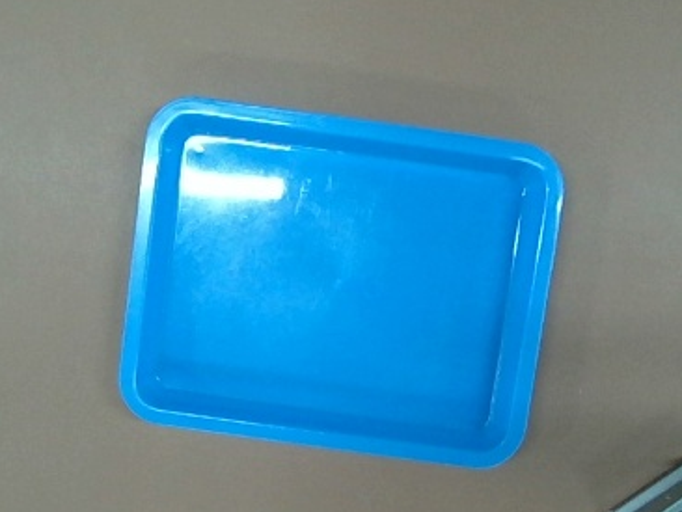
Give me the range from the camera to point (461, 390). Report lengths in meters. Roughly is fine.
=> 0.61m.
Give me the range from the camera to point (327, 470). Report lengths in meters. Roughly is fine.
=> 0.61m.
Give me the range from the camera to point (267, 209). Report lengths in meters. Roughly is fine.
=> 0.61m.
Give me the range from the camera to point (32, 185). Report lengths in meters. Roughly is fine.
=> 0.61m.
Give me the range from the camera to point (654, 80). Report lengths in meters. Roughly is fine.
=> 0.60m.
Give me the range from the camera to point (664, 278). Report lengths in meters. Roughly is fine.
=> 0.61m.
